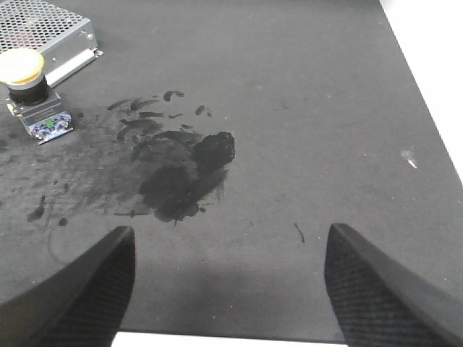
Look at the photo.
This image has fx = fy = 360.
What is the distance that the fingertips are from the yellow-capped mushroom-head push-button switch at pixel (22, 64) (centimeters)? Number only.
25.1
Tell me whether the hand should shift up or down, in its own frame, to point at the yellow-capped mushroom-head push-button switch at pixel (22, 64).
up
